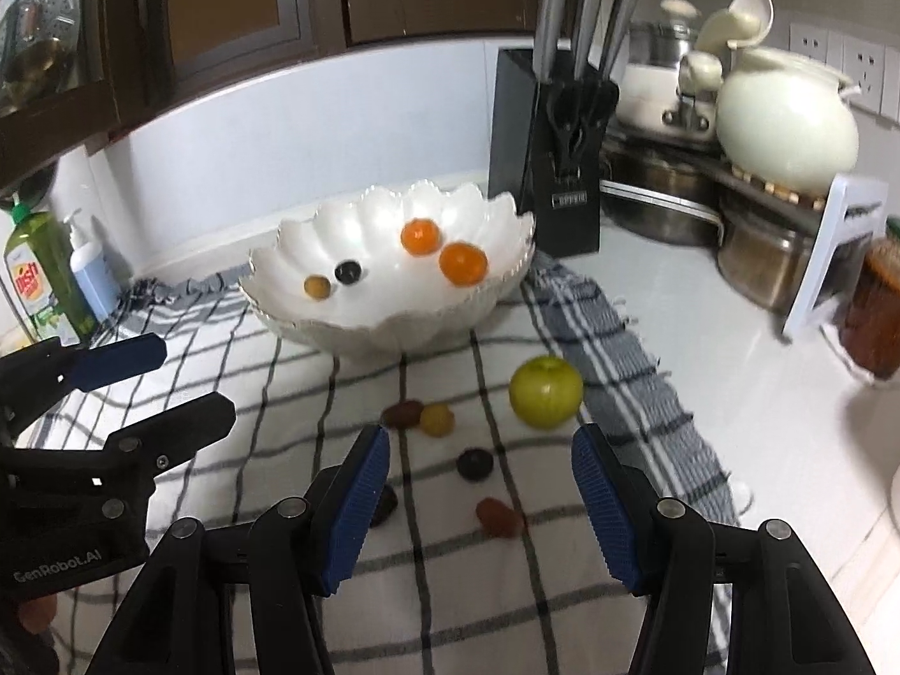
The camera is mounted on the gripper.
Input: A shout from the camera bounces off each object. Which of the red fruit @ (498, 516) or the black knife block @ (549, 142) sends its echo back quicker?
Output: the red fruit
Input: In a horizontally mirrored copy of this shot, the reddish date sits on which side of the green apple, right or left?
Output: right
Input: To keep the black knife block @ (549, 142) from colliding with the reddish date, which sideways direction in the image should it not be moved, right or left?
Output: left
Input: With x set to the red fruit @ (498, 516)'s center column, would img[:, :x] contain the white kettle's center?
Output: no
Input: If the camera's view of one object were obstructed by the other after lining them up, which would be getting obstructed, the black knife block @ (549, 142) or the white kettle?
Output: the black knife block
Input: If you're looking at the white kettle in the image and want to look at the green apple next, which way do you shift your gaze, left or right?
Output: left
